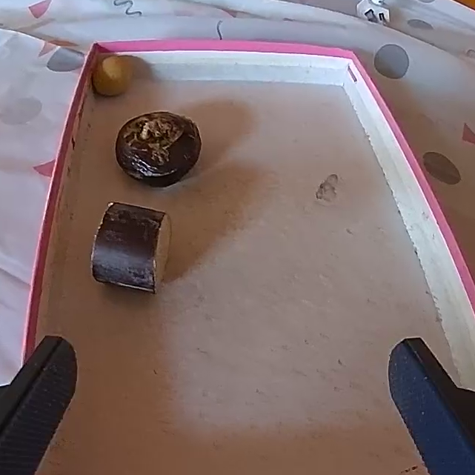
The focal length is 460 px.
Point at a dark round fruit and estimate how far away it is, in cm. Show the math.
Pixel: (158, 145)
Opposite edges: (115, 142), (199, 154)
Apparent size = sqrt((199 - 115)**2 + (154 - 142)**2) = 85 px
True size ~ 4.5 cm
Distance from the camera = focal length * true size / apparent size = 460 * 4.5 / 85 = 24.4 cm
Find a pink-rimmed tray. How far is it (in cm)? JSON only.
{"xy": [233, 433], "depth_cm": 16.6}
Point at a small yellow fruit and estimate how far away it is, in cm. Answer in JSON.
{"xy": [113, 72], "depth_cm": 27.7}
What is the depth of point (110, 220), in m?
0.184
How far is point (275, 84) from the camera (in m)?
0.319
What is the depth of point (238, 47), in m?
0.306
